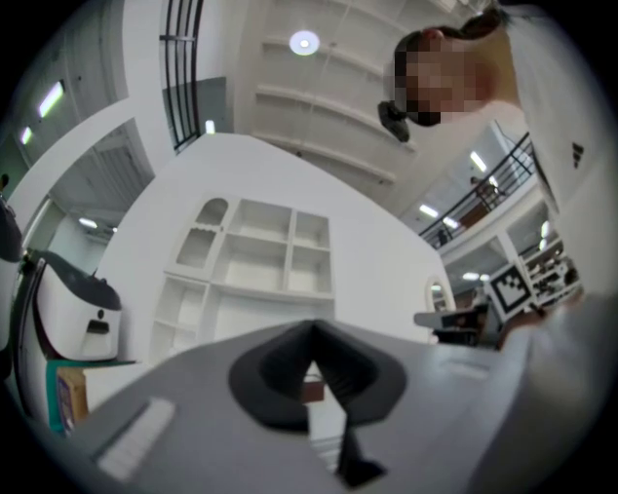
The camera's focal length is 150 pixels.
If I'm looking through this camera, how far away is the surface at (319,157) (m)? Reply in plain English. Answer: I'd say 4.71 m.
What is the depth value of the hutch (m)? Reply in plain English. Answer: About 1.03 m.
